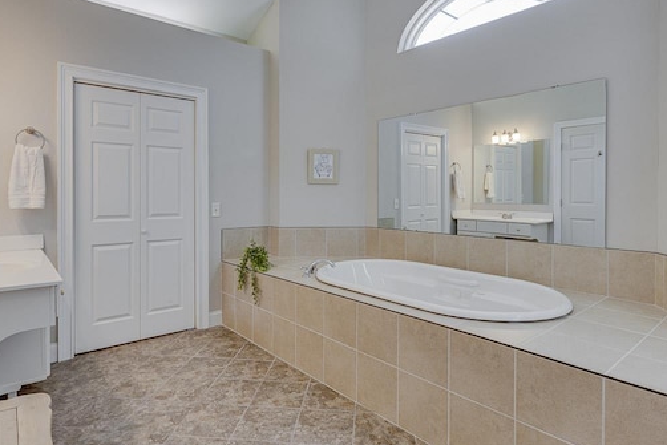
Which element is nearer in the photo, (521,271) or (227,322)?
(521,271)

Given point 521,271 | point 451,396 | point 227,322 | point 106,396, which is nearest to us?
point 451,396

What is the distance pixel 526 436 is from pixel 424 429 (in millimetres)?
491

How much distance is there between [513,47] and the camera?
2.77 meters

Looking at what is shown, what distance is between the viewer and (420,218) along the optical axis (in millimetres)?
3406

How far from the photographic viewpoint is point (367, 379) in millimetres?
2151

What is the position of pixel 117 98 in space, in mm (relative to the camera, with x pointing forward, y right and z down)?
(2975, -1592, -907)

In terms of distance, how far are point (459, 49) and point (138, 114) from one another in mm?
2450

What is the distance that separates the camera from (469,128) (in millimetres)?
3062

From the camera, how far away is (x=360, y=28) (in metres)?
3.82

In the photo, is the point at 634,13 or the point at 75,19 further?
the point at 75,19

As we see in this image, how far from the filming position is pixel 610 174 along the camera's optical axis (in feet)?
7.86

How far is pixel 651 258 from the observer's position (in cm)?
224

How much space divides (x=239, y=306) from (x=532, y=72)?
8.81 ft

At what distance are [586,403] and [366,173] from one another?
2.73m

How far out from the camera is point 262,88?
374 cm

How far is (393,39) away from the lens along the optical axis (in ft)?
11.7

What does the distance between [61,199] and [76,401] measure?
1.32 meters

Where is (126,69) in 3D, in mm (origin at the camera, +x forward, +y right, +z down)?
(2988, -1526, -1124)

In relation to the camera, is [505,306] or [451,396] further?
[505,306]

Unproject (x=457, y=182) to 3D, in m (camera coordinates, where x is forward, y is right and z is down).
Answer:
(3.19, 0.96, -0.31)

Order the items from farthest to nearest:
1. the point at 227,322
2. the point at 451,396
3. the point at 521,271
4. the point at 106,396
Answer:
the point at 227,322, the point at 521,271, the point at 106,396, the point at 451,396

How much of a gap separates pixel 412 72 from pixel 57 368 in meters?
3.41
